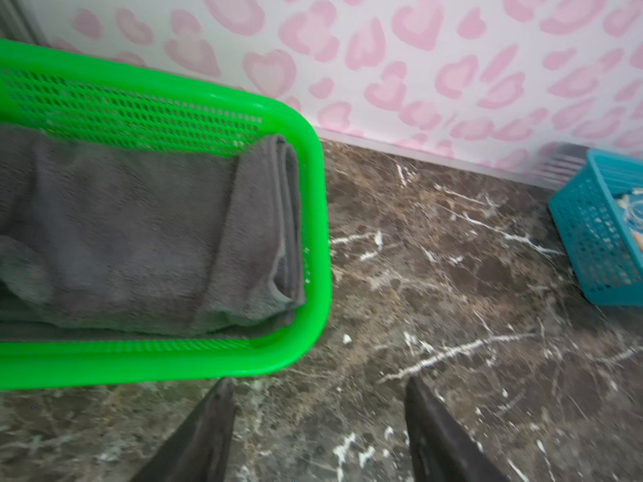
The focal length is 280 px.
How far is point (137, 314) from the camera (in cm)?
24.6
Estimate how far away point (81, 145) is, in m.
0.282
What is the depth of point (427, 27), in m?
0.344
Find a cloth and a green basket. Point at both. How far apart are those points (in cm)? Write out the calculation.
Cloth: at (129, 241), depth: about 26.4 cm
Green basket: at (77, 96), depth: about 27.7 cm
Gap in the image plane: about 14.8 cm
Depth gap = 27.7 - 26.4 = 1.3 cm
Straight-line distance = sqrt(gap in the image plane^2 + depth gap^2) = sqrt(14.8^2 + 1.3^2) = 14.9 cm
